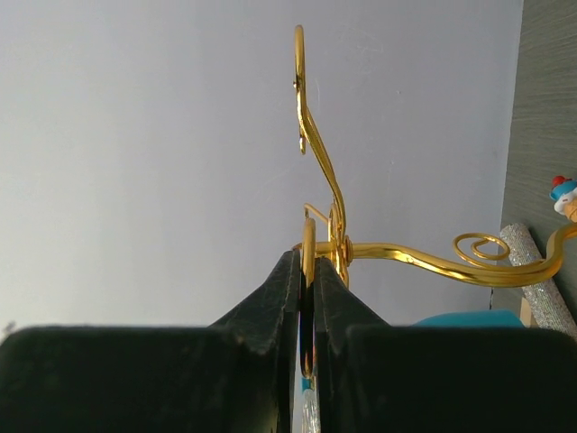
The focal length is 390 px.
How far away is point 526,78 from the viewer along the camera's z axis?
21.27 inches

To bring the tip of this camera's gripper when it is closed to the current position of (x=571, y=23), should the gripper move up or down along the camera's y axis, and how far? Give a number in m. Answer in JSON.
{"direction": "up", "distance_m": 0.253}

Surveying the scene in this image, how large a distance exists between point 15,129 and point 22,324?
1.154 ft

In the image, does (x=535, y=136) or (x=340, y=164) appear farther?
(x=340, y=164)

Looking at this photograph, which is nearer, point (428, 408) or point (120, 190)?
point (428, 408)

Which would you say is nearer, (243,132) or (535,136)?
(535,136)

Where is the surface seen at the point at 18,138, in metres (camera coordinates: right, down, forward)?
(-0.441, -0.128, 0.666)

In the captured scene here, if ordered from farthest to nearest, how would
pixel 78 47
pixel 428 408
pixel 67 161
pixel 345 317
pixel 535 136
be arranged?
pixel 67 161, pixel 78 47, pixel 535 136, pixel 345 317, pixel 428 408

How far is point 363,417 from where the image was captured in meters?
0.030

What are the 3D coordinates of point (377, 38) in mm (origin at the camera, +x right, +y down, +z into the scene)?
(145, -290, 625)

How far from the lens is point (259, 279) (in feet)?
2.365

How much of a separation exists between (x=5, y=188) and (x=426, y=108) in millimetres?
725

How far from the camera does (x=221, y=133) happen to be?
0.661 meters

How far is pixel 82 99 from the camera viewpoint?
651 mm

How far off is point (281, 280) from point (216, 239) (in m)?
0.604

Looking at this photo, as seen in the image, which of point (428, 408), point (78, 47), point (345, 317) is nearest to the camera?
point (428, 408)

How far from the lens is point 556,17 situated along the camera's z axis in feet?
1.552

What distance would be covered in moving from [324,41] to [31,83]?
47.3 cm

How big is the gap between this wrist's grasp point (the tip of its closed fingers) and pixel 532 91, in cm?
54.1

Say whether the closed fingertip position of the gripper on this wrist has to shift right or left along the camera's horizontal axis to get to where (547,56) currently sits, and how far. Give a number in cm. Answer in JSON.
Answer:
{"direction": "right", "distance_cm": 33.8}

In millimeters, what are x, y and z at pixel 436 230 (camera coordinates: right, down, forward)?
(273, 26, 697)

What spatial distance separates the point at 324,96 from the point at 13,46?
49.2cm

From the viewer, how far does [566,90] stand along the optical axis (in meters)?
0.458

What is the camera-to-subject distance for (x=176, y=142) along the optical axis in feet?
2.182

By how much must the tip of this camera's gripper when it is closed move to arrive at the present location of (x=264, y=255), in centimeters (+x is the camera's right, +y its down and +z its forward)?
(-4.9, 5.4, 56.1)

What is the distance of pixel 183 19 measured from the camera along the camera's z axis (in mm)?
622

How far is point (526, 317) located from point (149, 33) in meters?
0.714
